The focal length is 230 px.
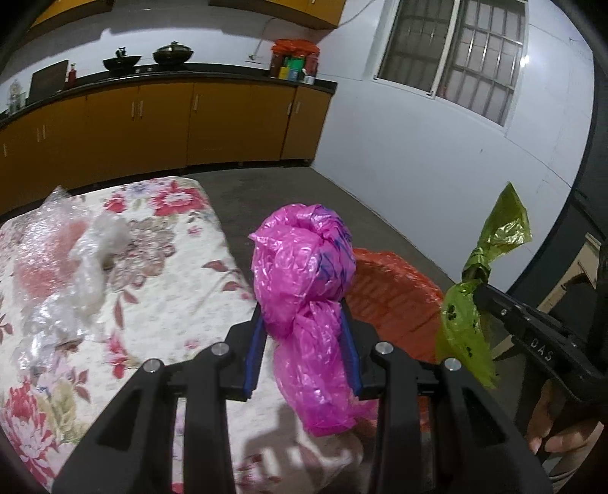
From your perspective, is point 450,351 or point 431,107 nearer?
point 450,351

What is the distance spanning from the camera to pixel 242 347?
77 mm

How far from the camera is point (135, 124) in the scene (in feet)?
3.500

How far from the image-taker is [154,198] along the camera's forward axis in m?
0.369

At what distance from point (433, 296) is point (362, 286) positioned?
0.130 meters

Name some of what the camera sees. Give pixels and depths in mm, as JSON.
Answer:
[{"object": "green bag", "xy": [467, 315], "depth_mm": 142}, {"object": "bin", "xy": [391, 300], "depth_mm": 398}, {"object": "knotted pink plastic bag", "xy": [304, 266], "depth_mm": 103}, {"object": "flowered cloth", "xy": [171, 296], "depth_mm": 234}]

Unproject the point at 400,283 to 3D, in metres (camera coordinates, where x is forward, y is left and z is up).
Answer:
(0.378, -0.171, -0.061)

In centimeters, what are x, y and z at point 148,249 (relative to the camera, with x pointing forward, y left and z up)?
(27.8, 21.7, -0.2)

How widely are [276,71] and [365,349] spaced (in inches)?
93.16

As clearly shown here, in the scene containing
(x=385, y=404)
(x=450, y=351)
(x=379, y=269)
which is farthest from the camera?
(x=379, y=269)

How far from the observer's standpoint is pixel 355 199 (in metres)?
1.842

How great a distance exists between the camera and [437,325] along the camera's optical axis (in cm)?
32.7

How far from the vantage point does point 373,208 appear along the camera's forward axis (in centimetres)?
172.2

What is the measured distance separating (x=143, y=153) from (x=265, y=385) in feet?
5.500

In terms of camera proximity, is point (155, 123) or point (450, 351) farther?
point (155, 123)

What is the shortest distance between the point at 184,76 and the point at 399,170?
1593 millimetres

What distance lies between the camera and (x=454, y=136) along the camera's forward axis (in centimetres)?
107.0

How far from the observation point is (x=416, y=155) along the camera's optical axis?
4.339ft
